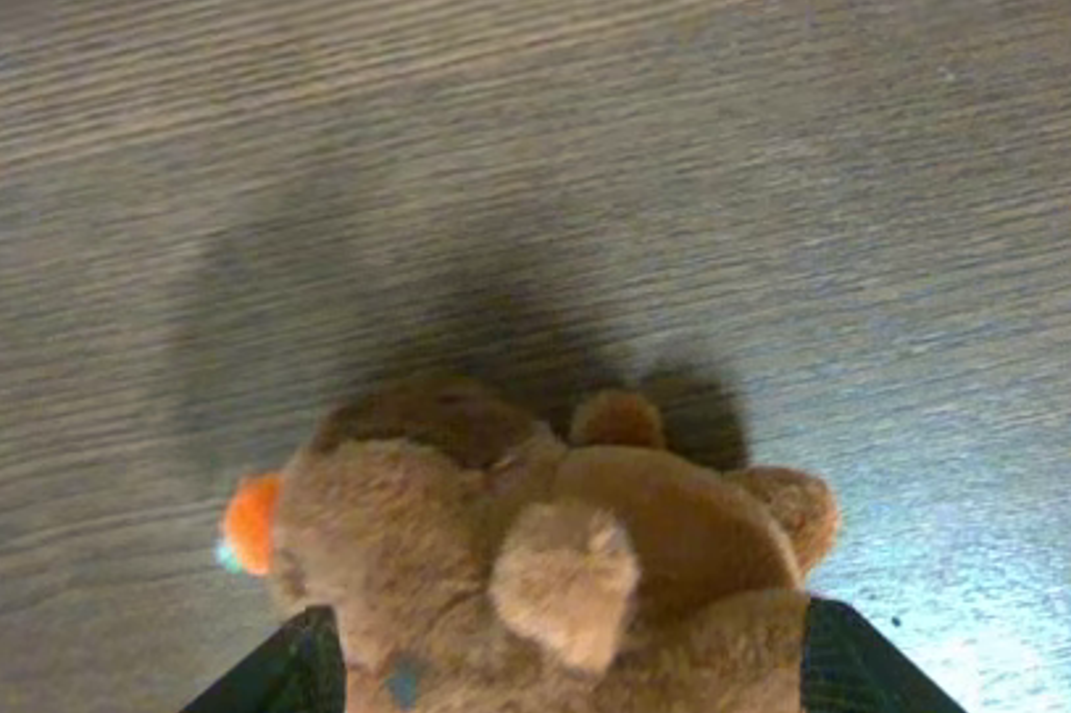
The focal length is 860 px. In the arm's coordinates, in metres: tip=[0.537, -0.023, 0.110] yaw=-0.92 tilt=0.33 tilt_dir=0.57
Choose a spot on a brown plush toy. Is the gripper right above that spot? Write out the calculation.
Brown plush toy: pixel (509, 538)
Spot straight below the gripper: (543, 548)
Error right in the image: about -0.005 m
Error up in the image: about -0.001 m
Image right, in the arm's axes = (cos(yaw), sin(yaw)) = (cos(-0.92), sin(-0.92)) = (0.606, -0.796)
Image up, in the arm's axes = (-sin(yaw), cos(yaw)) = (0.796, 0.606)
Move = error right * image right + error up * image up = -0.005 * (0.606, -0.796) + (-0.001) * (0.796, 0.606) = (-0.004, 0.003) m
Target = tip + move = (0.537, -0.023) + (-0.004, 0.003) = (0.533, -0.020) m
Distance to move = sqrt((-0.004)^2 + 0.003^2) = 0.005 m
Lined up (within 0.02 m)? 0.005 < 0.02, so yes
